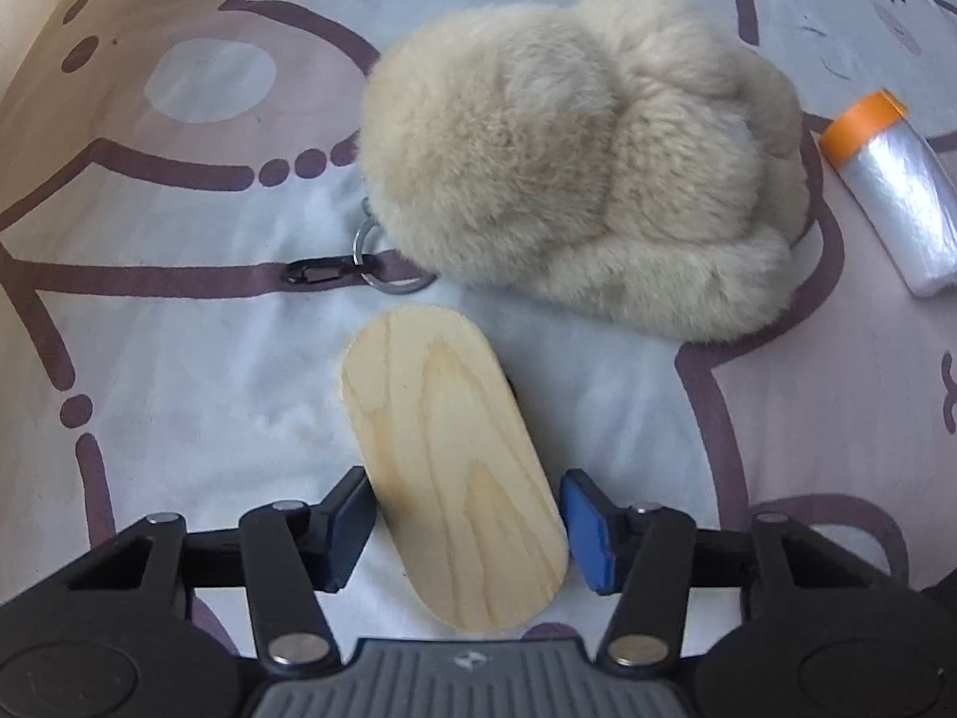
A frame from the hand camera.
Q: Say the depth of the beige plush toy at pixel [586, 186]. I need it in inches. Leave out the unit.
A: 5.4
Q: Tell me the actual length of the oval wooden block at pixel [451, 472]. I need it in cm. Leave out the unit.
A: 8.8
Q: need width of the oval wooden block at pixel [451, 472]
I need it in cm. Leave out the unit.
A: 4.1
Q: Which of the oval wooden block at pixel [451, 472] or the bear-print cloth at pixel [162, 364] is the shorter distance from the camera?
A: oval wooden block
